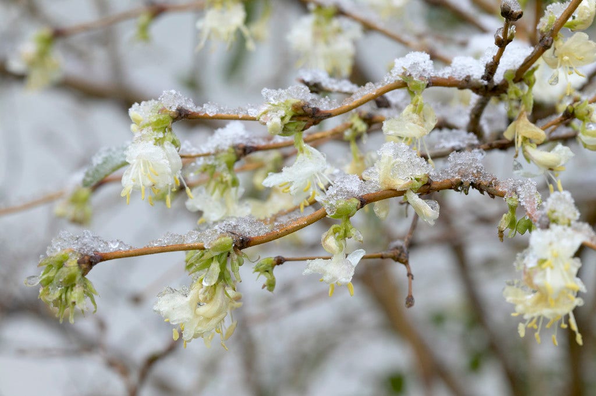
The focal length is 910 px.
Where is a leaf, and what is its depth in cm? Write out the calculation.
Pixel: (104, 165)
Edge pixels: (82, 182), (127, 146)
Apparent size = √((127 - 82)² + (182 - 146)²) = 58 px
Real size ≈ 1.5 cm
Distance from the camera = focal length · real size / apparent size = 910 · 1.5 / 58 = 23.5 cm
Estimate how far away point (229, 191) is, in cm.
22.0
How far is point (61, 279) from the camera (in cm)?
18.4
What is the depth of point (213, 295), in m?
0.19
